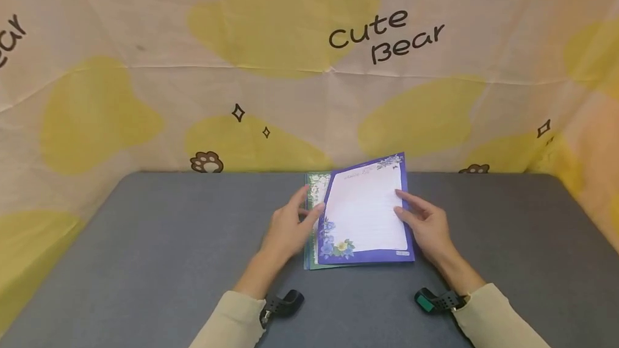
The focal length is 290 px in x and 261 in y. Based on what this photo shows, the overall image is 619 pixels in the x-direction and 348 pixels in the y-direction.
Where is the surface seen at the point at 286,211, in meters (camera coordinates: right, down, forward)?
(-0.038, 0.071, 0.503)

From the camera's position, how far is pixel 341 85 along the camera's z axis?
52.5 centimetres

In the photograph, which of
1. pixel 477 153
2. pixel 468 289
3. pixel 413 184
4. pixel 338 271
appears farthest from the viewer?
pixel 413 184

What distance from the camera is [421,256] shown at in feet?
1.646

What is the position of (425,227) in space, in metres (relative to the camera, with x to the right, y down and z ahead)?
(0.195, 0.099, 0.469)

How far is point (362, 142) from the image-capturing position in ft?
2.014

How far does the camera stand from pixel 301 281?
497 millimetres

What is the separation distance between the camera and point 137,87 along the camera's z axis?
0.563 m

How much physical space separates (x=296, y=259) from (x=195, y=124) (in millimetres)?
369

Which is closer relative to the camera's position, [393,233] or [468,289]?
[468,289]

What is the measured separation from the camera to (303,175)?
700mm

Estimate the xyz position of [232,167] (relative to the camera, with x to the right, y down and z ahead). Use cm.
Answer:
(-18.2, -1.8, 70.7)

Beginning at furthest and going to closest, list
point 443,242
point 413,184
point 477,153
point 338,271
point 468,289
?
point 413,184 → point 477,153 → point 338,271 → point 443,242 → point 468,289

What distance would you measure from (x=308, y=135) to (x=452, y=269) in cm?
38.6

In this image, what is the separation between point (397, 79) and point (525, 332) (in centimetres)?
45.5

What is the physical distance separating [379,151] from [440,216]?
211 millimetres

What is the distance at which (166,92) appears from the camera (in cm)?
56.9

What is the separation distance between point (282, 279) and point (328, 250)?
0.307 ft

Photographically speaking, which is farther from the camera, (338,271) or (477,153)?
(477,153)

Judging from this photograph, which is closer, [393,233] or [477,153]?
[393,233]

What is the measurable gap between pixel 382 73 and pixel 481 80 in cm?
17.5

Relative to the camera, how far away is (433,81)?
0.491 metres

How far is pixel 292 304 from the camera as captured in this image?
441 millimetres
